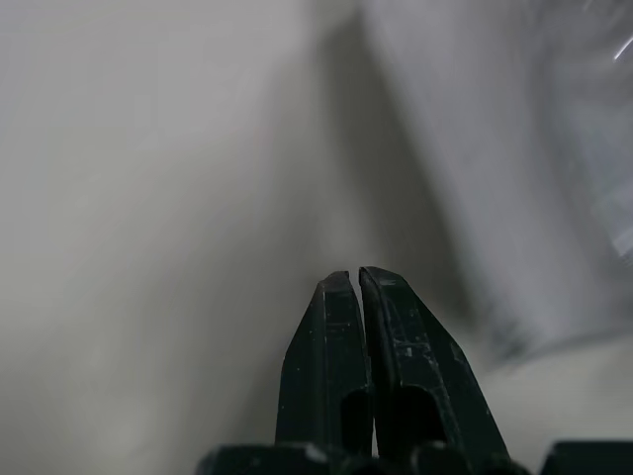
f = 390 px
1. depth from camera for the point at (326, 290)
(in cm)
Depth: 8.2cm.
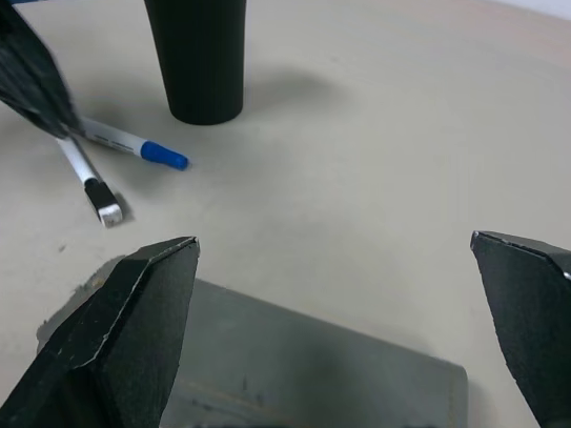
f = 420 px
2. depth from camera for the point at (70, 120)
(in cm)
Depth: 19.6cm.
